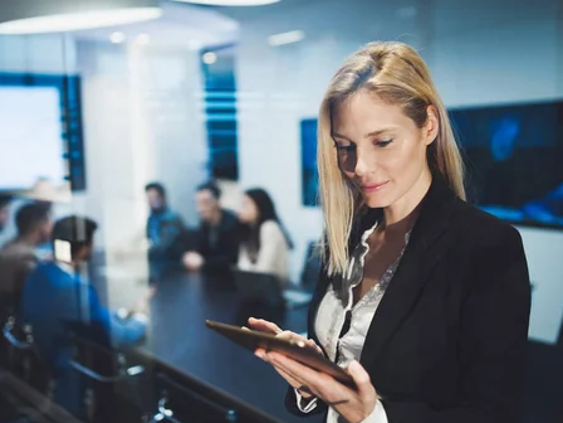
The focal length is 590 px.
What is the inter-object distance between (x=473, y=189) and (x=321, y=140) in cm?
32

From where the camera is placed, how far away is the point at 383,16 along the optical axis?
113 inches

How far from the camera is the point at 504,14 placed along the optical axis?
2.66 m

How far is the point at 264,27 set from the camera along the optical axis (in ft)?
10.3

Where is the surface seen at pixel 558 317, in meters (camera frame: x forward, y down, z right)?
(2.38, 0.42, 1.09)

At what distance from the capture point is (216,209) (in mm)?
3052

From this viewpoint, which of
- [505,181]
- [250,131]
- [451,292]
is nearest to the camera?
[451,292]

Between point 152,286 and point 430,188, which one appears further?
point 152,286

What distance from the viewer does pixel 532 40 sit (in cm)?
263

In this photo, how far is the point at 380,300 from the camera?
1.02 meters

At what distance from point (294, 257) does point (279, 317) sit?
42.7 inches

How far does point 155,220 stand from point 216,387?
1196 millimetres

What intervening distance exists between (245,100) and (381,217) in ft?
6.70

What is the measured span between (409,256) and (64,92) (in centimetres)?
208

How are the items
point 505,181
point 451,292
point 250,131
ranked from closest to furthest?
point 451,292 < point 505,181 < point 250,131

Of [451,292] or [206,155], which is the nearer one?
[451,292]

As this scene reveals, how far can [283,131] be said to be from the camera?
3.29 meters

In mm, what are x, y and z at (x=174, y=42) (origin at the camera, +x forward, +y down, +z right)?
(2742, -780, -497)

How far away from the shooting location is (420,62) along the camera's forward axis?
103cm

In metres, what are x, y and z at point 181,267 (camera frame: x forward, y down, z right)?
(3.03, 0.29, -0.51)

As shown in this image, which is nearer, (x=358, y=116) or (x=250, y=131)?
(x=358, y=116)

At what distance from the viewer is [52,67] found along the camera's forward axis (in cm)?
261

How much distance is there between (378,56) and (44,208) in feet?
6.81
